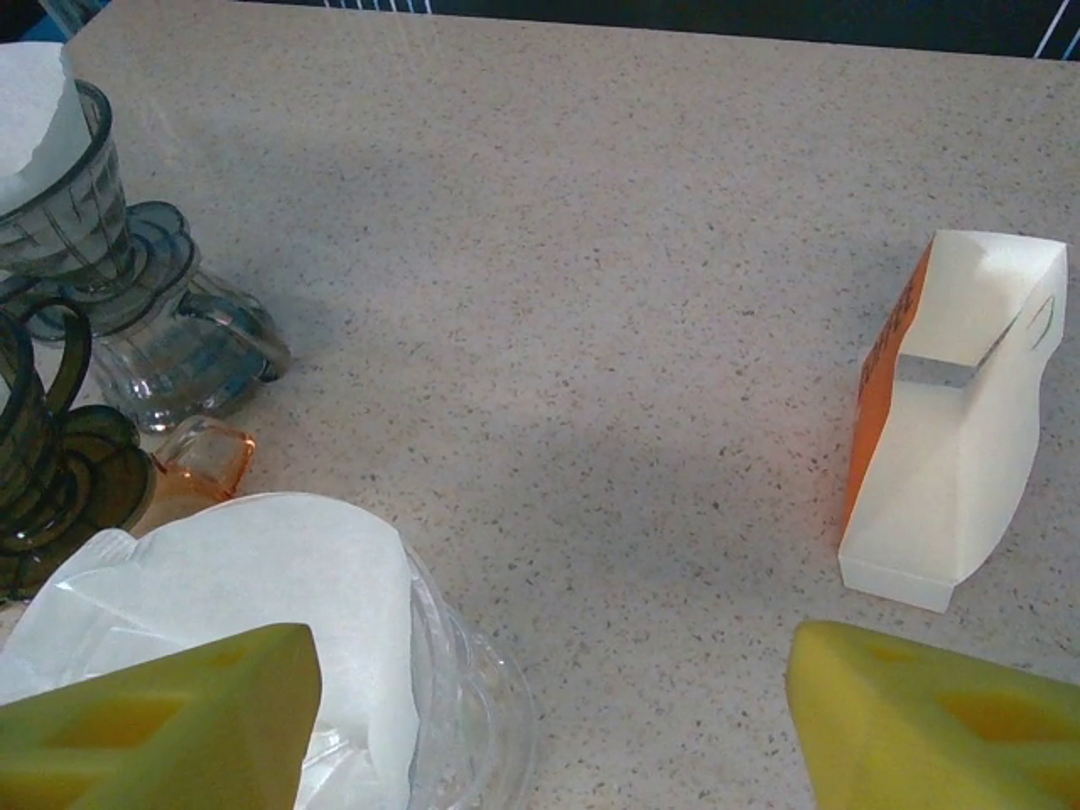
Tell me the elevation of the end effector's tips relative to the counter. 23.5 cm
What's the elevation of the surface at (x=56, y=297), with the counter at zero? 11.5 cm
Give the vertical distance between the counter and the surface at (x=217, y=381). 3.5 cm
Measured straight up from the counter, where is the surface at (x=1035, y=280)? 9.0 cm
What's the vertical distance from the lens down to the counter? 33.2 cm
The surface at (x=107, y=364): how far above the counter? 6.4 cm
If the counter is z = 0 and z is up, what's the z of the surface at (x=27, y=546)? 9.4 cm
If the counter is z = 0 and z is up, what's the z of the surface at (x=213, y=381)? 3.7 cm
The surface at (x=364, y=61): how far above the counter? 0.0 cm
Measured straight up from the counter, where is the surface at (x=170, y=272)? 9.9 cm
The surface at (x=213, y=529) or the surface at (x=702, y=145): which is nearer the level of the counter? the surface at (x=702, y=145)
